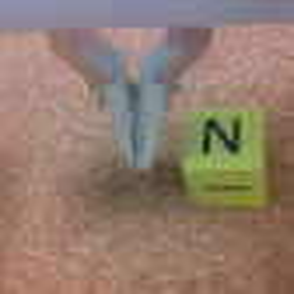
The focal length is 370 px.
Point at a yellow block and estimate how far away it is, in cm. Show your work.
Location: (225, 162)
Edges: (187, 157), (264, 157)
Apparent span = 264 - 187 = 77 px
Actual span ≈ 3.0 cm
Depth = focal length × actual span / apparent span = 370 × 3.0 / 77 = 14.4 cm
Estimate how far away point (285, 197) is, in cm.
17.6
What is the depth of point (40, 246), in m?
0.192
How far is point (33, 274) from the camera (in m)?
0.184
